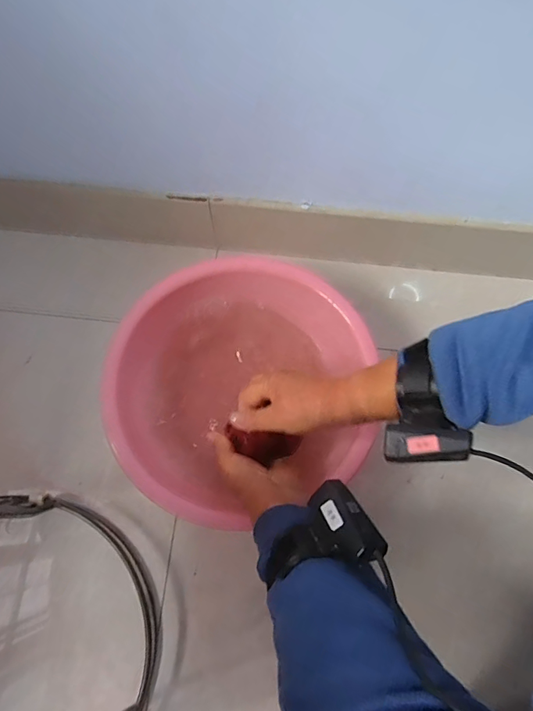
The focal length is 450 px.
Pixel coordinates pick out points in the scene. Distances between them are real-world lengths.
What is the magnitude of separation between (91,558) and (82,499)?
7.8cm

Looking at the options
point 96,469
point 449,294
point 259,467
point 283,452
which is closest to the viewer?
point 259,467

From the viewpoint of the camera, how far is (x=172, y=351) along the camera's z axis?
1.936 ft

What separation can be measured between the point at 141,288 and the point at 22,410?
24.4cm

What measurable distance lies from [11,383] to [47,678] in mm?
389

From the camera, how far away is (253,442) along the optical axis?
0.50 m

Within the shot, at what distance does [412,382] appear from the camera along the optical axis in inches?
15.02

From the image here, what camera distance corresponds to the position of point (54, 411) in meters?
0.62

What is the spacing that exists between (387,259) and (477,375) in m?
0.38

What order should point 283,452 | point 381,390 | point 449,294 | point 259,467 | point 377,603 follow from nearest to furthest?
point 377,603
point 381,390
point 259,467
point 283,452
point 449,294

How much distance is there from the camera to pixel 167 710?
48.3 cm

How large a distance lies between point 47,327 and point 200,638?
482 millimetres

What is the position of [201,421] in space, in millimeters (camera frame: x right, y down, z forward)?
(-85, 89, 580)

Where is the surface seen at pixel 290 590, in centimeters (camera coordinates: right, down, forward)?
(1.8, 18.1, 32.5)

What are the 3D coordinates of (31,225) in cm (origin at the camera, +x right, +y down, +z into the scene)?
(-35.4, -19.2, 68.9)

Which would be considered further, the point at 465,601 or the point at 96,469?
the point at 96,469

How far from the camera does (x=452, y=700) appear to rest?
0.23m

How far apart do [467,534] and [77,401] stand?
0.56 metres

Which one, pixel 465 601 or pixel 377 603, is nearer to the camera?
pixel 377 603

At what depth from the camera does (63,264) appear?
68.3cm

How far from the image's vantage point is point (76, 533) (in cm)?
54.4

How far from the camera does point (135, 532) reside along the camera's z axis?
1.833ft

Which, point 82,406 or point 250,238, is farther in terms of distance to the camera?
point 250,238
